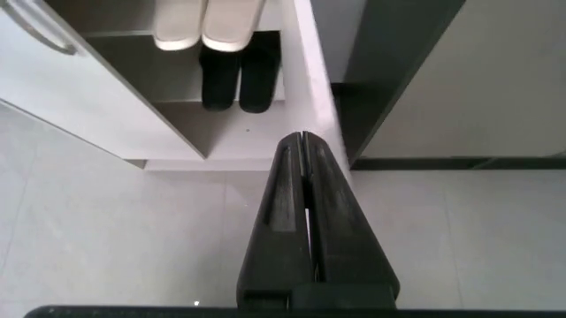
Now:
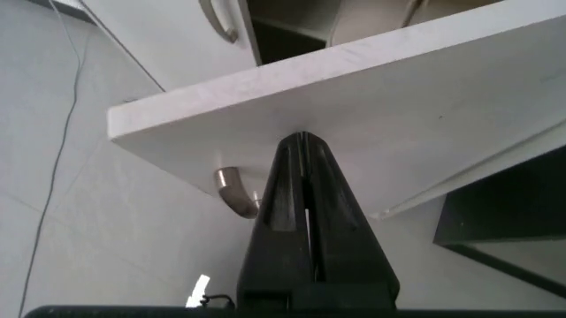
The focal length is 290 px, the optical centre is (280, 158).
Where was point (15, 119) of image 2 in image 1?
out of view
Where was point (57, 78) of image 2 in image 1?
out of view
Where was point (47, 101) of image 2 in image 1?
out of view
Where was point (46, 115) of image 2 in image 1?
out of view
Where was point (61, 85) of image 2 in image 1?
out of view
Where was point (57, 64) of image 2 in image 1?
out of view
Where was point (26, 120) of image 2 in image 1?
out of view
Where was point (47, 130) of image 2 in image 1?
out of view
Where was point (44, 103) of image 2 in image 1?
out of view
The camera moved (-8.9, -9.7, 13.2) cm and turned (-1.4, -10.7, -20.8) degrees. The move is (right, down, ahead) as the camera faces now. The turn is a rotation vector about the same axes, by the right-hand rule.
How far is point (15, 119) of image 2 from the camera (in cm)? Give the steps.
In image 1: out of view, so can't triangulate
Estimated depth ≈ 109.7 cm
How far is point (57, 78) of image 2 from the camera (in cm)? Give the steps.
In image 1: out of view, so can't triangulate
Estimated depth ≈ 113.0 cm
